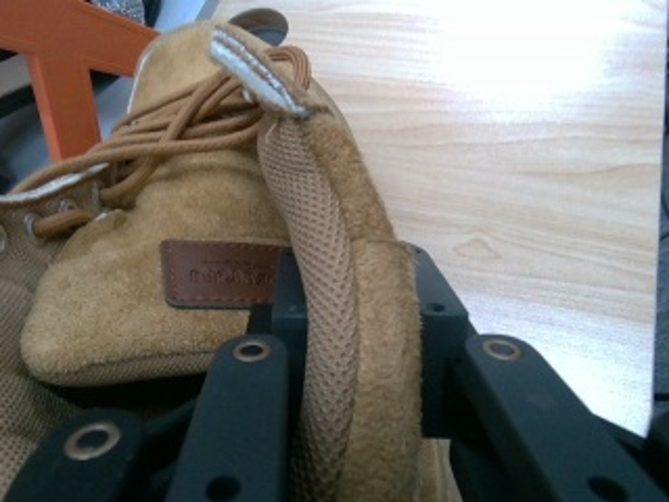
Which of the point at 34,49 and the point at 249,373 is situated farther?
the point at 34,49

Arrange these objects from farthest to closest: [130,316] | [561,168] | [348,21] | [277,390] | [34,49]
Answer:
[348,21] > [561,168] > [34,49] > [130,316] > [277,390]

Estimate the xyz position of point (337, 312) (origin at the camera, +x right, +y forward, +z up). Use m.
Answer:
(0.000, 0.074, -0.010)

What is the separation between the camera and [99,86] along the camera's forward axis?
11.51 inches

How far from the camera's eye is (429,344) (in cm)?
7.6

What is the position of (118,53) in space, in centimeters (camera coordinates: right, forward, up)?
(-12.1, 24.7, 11.1)

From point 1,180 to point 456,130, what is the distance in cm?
27.2

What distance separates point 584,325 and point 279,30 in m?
0.258

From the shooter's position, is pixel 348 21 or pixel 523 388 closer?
pixel 523 388

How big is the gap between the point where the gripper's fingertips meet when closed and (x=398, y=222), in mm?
132

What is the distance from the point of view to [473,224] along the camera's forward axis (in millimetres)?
234

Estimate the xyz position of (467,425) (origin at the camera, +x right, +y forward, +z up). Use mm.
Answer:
(21, 72, -27)

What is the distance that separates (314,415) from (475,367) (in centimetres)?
2.5

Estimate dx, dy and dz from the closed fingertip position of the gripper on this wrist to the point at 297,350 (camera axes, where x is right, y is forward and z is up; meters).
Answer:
(-0.009, -0.037, -0.010)

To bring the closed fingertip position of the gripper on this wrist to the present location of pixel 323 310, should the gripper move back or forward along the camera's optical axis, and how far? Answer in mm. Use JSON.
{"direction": "back", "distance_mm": 38}

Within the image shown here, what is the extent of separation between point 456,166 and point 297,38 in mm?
144

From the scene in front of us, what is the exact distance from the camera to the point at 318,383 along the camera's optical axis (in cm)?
7.0

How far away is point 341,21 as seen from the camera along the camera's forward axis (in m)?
0.305

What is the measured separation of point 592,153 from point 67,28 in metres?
0.271

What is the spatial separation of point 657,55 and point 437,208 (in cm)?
15.6

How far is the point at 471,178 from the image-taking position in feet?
0.802

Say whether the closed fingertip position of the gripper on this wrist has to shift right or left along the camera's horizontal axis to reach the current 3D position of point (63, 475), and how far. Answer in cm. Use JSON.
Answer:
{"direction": "left", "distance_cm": 3.3}

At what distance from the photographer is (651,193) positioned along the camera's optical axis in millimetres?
230

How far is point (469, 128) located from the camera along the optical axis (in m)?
0.257

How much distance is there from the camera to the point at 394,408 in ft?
0.224

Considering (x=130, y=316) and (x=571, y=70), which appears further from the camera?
(x=571, y=70)

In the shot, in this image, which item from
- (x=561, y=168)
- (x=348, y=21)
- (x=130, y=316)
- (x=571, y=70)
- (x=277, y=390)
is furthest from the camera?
(x=348, y=21)
